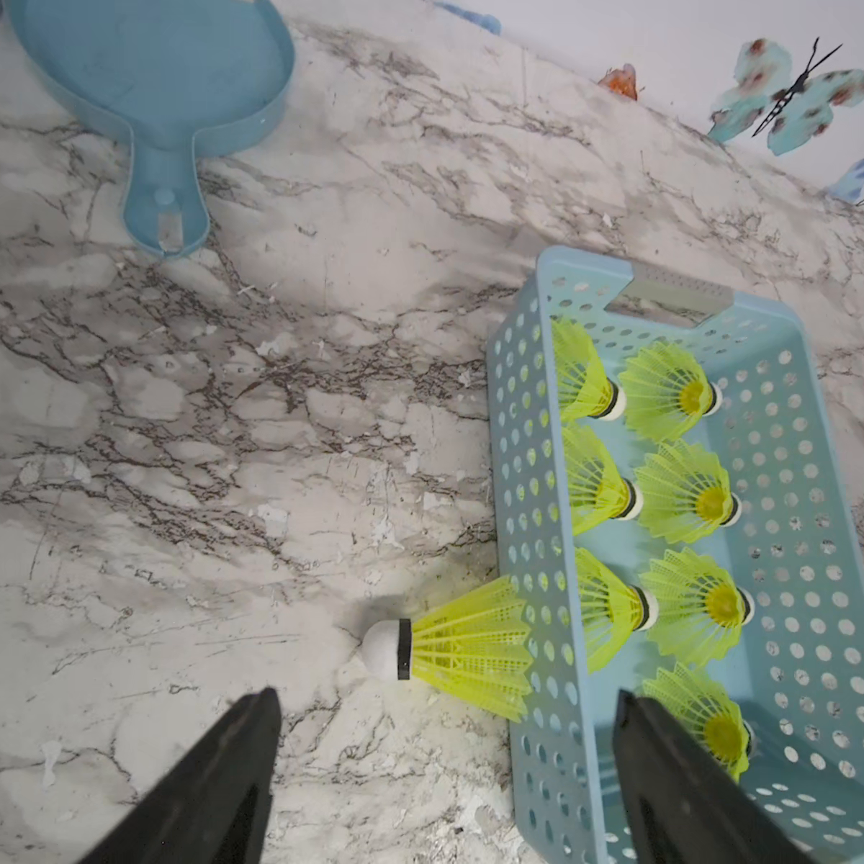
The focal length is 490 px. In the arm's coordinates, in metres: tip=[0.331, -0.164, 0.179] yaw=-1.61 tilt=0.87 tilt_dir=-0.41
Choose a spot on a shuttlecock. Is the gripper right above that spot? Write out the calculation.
Shuttlecock: pixel (463, 649)
Where the gripper would land: (313, 654)
Gap right in the image ≈ 0.066 m
Gap up in the image ≈ 0.002 m
Image right, in the arm's axes = (cos(yaw), sin(yaw)) = (cos(-1.61), sin(-1.61)) = (-0.039, -0.999)
Image up, in the arm's axes = (-sin(yaw), cos(yaw)) = (0.999, -0.039)
Move = gap right * image right + gap up * image up = 0.066 * (-0.039, -0.999) + 0.002 * (0.999, -0.039) = (-0.001, -0.066) m
Target = tip + move = (0.331, -0.164) + (-0.001, -0.066) = (0.330, -0.230) m
Distance to move = sqrt((-0.001)^2 + (-0.066)^2) = 0.066 m
Lined up (within 0.02 m)? 0.066 >= 0.02, so no
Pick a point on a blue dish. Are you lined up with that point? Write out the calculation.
Blue dish: pixel (171, 73)
Where the gripper would land: (313, 654)
Gap right in the image ≈ -0.108 m
Gap up in the image ≈ 0.298 m
Image right, in the arm's axes = (cos(yaw), sin(yaw)) = (cos(-1.61), sin(-1.61)) = (-0.039, -0.999)
Image up, in the arm's axes = (-sin(yaw), cos(yaw)) = (0.999, -0.039)
Move = gap right * image right + gap up * image up = -0.108 * (-0.039, -0.999) + 0.298 * (0.999, -0.039) = (0.302, 0.096) m
Target = tip + move = (0.331, -0.164) + (0.302, 0.096) = (0.633, -0.068) m
Distance to move = sqrt(0.302^2 + 0.096^2) = 0.317 m
Lined up (within 0.02 m)? 0.317 >= 0.02, so no
